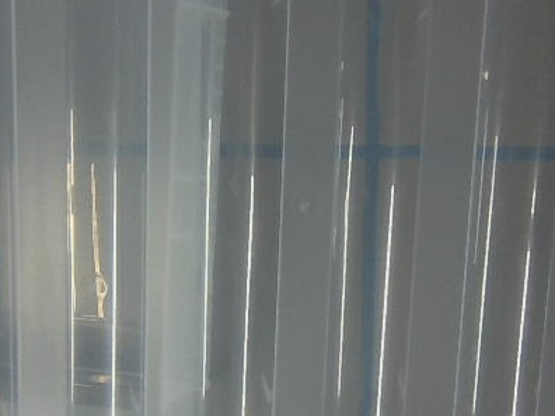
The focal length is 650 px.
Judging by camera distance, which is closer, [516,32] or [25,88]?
[516,32]

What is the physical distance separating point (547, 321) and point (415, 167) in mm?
153

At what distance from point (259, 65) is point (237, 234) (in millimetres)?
124

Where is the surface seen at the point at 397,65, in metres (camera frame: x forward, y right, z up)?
(0.457, 0.085, 0.101)

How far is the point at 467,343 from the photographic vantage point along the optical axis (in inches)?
18.85

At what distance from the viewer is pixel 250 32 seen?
1.528ft

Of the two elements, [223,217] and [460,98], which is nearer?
[460,98]

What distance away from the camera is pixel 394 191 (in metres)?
0.469

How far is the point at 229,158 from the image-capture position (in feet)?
1.574

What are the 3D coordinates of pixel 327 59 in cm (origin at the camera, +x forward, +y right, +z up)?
(46.2, 3.5, 10.5)

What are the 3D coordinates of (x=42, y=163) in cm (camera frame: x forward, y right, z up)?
(48.3, -16.6, 3.2)

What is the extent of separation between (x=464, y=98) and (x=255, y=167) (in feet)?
0.518

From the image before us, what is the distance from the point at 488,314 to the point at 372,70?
0.199m

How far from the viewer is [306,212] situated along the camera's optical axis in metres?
0.479

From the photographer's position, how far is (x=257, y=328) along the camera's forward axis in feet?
1.624

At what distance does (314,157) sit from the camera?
1.550ft

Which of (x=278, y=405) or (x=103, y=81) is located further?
(x=278, y=405)

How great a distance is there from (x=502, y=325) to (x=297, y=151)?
200 mm

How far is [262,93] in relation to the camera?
47.0 centimetres

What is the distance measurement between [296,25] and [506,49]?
0.149 meters

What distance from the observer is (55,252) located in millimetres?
491
